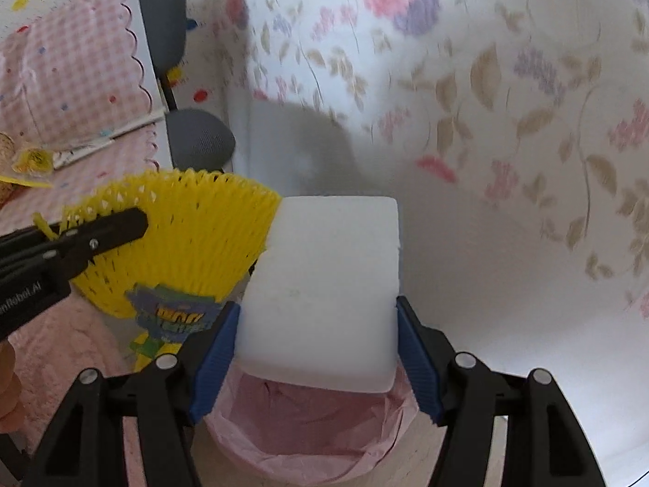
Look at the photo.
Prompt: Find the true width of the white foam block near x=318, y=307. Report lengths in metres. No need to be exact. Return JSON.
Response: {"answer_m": 0.06}

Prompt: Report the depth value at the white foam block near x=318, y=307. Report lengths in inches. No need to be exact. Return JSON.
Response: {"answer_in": 4}

